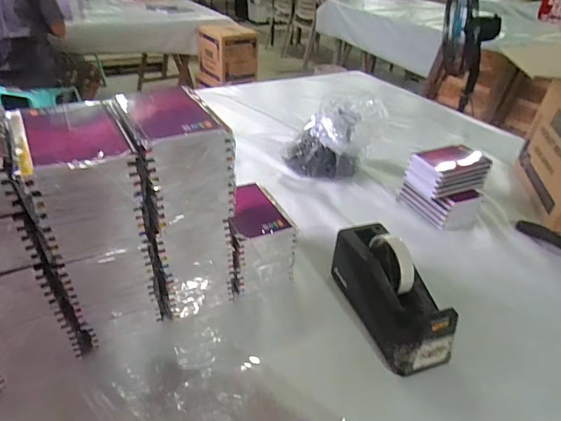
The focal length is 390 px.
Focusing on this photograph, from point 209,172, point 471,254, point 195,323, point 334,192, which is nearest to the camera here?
point 209,172

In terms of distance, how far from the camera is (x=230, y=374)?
48.2 centimetres

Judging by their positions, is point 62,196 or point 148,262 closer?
point 62,196

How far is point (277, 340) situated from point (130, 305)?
19.7 cm

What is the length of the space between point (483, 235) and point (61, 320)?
2.290 feet

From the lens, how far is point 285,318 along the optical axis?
567mm

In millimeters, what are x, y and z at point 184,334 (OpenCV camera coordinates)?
(-128, 165, 523)

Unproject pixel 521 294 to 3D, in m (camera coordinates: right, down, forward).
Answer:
(0.382, 0.133, 0.620)

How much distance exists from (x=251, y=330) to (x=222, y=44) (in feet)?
6.290

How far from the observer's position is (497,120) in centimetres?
227.4

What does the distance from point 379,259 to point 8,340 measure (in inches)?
17.46

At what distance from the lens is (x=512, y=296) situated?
2.045 feet

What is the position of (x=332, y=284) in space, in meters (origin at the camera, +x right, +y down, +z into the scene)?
(0.080, 0.116, 0.608)

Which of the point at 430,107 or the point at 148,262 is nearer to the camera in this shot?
the point at 148,262

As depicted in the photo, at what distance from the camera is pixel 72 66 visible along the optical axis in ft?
6.184

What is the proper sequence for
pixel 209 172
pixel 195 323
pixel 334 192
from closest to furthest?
1. pixel 209 172
2. pixel 195 323
3. pixel 334 192

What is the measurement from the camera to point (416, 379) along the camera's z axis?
496mm

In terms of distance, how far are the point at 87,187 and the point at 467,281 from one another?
61.3 centimetres

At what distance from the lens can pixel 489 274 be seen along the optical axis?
0.667 meters

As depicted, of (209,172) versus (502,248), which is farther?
(502,248)

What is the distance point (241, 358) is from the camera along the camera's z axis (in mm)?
499

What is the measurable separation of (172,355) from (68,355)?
0.121 meters

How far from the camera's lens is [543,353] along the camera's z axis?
21.78 inches
